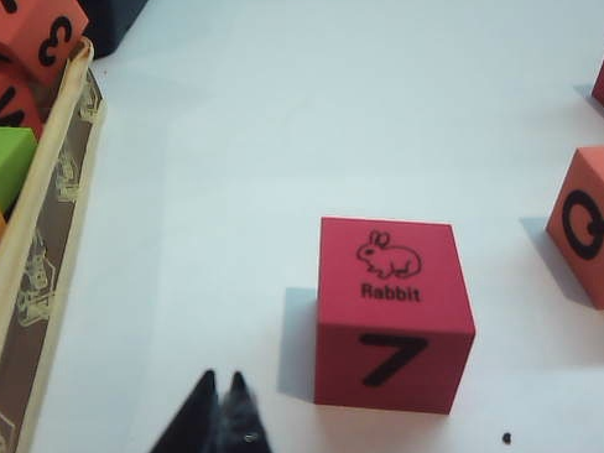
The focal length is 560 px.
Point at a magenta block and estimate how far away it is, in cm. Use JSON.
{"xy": [394, 324], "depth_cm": 18.3}
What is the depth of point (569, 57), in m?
0.424
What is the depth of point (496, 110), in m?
0.369
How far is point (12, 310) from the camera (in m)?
0.201
